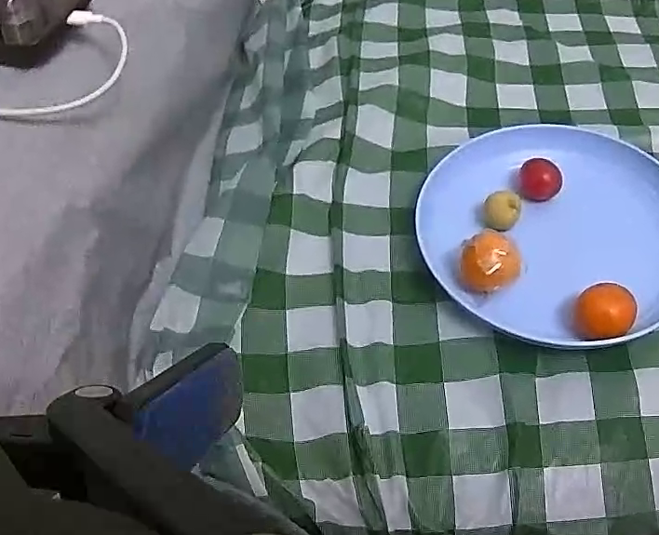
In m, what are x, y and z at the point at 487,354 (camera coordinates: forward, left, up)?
(0.400, -0.091, -0.052)

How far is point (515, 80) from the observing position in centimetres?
56.7

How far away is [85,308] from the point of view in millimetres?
345

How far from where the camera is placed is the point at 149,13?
43.7cm

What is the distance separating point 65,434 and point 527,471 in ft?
1.035

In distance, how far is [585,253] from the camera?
0.438 meters

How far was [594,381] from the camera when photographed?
381mm

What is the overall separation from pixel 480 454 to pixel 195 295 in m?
0.187

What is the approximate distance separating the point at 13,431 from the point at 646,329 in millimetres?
360

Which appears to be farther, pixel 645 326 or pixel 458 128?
pixel 458 128

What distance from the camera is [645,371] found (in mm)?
379

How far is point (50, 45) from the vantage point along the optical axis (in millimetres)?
364

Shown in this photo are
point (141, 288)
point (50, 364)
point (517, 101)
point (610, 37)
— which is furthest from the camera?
point (610, 37)

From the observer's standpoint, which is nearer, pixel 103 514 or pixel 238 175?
pixel 103 514

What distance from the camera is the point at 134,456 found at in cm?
8.5

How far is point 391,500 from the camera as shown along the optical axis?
0.354 meters

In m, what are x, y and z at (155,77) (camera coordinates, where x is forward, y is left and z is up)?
(0.427, 0.115, 0.118)

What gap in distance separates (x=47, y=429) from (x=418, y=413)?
30.9 cm

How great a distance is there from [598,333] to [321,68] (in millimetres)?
331

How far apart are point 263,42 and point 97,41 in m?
0.218

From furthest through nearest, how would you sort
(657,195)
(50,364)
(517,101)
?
(517,101), (657,195), (50,364)

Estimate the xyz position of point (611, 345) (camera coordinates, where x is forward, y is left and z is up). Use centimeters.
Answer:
(36.8, -15.8, -4.7)

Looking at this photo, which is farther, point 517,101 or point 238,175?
point 517,101
